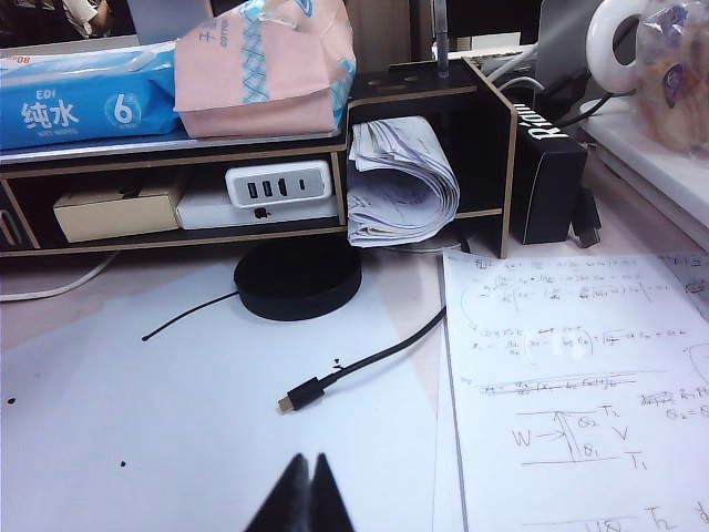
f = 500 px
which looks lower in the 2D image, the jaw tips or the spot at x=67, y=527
In the 2D image, the spot at x=67, y=527 appears lower than the jaw tips.
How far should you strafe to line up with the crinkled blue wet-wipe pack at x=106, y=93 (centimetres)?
Roughly 17.2 cm left for the crinkled blue wet-wipe pack at x=106, y=93.
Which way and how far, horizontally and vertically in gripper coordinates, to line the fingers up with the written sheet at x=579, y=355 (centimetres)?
In the tool frame, pointing the fingers straight at the written sheet at x=579, y=355 calls for a shift of 13.9 cm right and 12.7 cm down.
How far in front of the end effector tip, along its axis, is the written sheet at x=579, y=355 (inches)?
Around 6.9 in forward.
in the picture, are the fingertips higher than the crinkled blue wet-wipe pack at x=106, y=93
No.
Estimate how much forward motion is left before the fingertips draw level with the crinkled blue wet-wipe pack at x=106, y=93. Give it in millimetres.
Close to 294 mm.
